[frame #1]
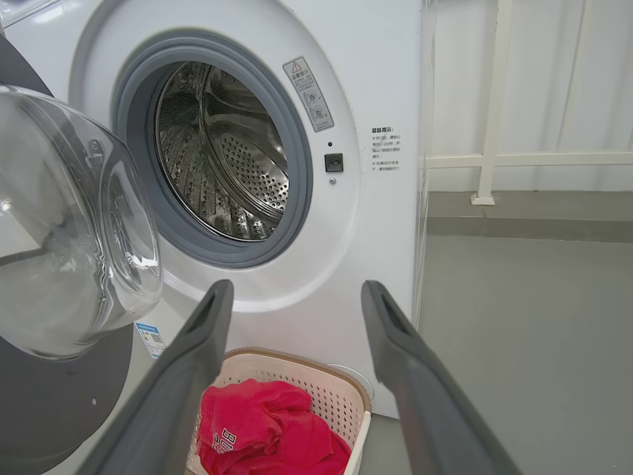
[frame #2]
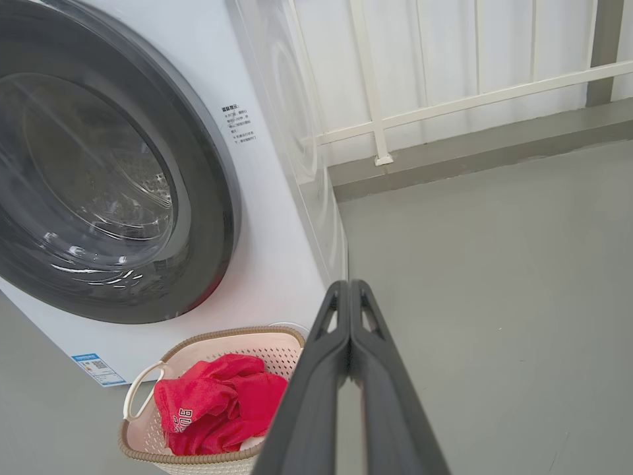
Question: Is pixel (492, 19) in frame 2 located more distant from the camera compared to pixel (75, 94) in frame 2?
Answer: yep

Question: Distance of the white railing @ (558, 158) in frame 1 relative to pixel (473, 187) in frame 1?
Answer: Close to 0.275 metres.

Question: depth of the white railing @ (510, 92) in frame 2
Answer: Depth: 1.246 metres.

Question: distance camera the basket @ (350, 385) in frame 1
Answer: Roughly 0.513 metres from the viewpoint.

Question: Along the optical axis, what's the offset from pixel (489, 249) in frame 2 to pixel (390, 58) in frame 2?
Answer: 0.478 metres.

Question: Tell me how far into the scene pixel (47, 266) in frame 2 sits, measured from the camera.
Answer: Approximately 0.572 metres.

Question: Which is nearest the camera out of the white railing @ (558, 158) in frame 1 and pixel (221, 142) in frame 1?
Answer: Pixel (221, 142) in frame 1, I think.

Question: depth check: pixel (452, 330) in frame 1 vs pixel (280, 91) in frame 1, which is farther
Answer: Pixel (452, 330) in frame 1 sits farther back.

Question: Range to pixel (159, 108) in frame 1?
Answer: Roughly 0.558 metres from the viewpoint.

